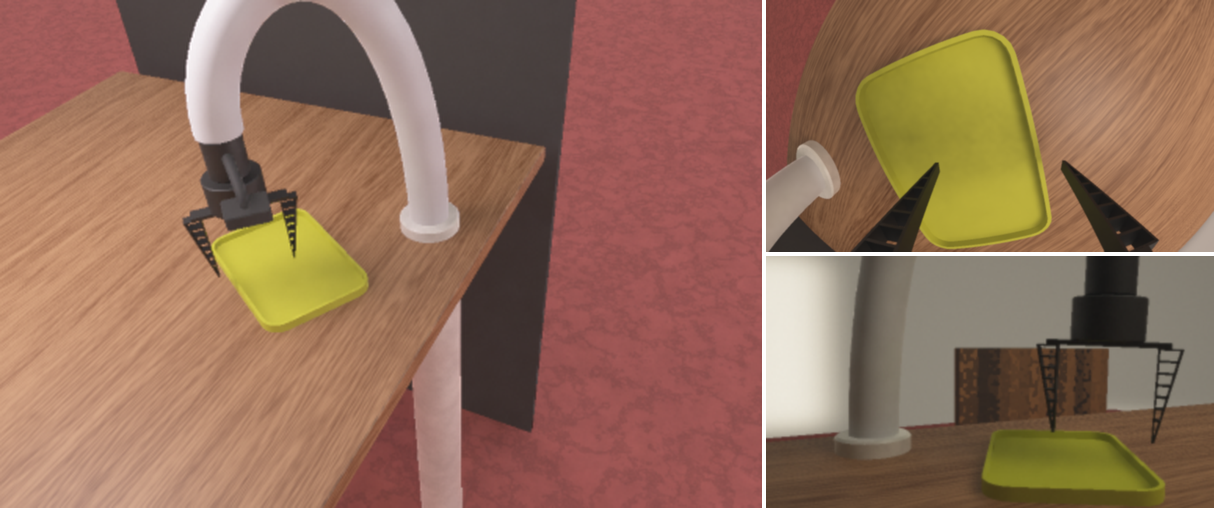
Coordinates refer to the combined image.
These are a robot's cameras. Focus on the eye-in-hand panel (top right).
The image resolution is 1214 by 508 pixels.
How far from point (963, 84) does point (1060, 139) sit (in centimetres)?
10.6

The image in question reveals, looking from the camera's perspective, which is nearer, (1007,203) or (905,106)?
(905,106)

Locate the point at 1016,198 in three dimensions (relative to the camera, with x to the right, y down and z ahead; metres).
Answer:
(0.029, 0.079, 0.192)

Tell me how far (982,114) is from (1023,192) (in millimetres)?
95

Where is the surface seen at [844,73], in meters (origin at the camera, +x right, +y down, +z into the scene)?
(-0.159, -0.057, 0.156)

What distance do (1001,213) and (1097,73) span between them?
180 mm

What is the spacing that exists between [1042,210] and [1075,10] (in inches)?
8.47

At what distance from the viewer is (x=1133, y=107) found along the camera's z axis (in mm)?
162

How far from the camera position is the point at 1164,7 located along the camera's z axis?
0.402 feet

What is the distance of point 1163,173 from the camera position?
18.9 centimetres

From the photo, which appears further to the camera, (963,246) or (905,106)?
(963,246)

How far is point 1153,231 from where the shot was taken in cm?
23.2

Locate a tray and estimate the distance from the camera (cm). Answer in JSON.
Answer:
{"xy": [962, 133], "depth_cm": 17.1}

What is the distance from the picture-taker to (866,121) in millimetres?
161

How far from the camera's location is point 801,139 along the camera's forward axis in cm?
18.3

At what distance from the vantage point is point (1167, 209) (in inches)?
8.47

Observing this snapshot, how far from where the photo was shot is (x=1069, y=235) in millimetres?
218
